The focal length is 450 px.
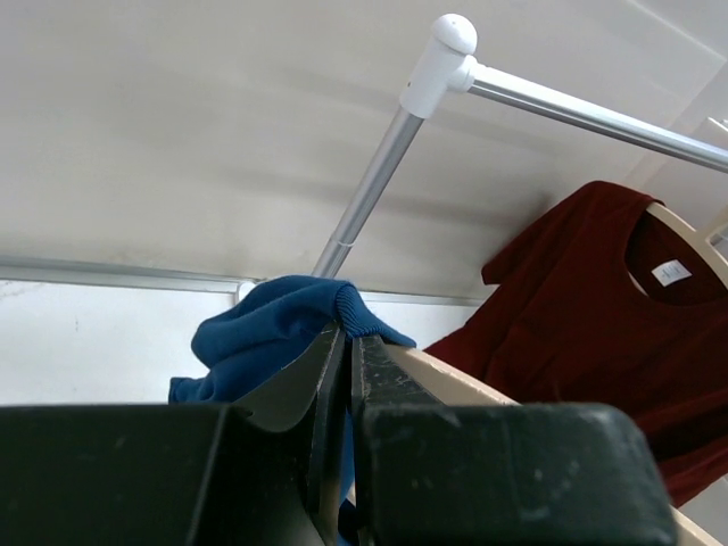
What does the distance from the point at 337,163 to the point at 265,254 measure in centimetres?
19.7

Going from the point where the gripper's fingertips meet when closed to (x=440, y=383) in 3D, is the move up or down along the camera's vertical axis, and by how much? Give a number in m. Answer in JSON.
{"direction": "down", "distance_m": 0.022}

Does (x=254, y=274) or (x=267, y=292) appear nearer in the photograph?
(x=267, y=292)

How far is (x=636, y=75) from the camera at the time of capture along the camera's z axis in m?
0.647

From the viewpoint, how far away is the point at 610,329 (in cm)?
62.2

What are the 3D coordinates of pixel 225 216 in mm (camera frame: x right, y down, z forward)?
(-205, -91, 644)

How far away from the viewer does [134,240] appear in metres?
0.635

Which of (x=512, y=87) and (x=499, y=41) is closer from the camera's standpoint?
(x=512, y=87)

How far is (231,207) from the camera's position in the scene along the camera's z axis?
634 mm

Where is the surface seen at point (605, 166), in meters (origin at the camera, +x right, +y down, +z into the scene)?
(0.414, -0.196, 0.767)

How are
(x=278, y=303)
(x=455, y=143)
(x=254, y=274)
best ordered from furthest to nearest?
(x=254, y=274), (x=455, y=143), (x=278, y=303)

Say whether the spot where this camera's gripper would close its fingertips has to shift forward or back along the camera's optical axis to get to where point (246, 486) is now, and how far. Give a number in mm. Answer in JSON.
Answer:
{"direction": "back", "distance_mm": 105}

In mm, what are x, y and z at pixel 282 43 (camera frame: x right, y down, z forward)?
(-93, -258, 484)

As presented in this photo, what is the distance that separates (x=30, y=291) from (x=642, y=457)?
72.0 centimetres

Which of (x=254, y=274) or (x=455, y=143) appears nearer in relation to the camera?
(x=455, y=143)

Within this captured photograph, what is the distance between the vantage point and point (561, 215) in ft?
2.411

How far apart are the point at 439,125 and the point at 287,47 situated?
0.765 ft

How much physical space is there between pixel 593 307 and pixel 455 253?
26.8 centimetres

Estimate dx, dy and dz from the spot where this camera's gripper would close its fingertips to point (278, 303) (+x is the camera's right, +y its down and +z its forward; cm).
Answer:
(-2.7, -0.7, 1.7)

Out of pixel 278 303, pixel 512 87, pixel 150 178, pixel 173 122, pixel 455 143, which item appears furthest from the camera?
pixel 455 143

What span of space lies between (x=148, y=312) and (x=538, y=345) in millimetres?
603

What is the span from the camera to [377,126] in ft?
1.951

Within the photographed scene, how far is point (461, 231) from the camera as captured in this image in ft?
2.615

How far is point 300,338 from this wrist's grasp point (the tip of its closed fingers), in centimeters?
2.3

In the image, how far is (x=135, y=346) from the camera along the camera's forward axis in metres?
0.589

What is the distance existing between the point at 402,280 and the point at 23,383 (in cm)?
59.6

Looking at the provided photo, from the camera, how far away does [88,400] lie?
525 millimetres
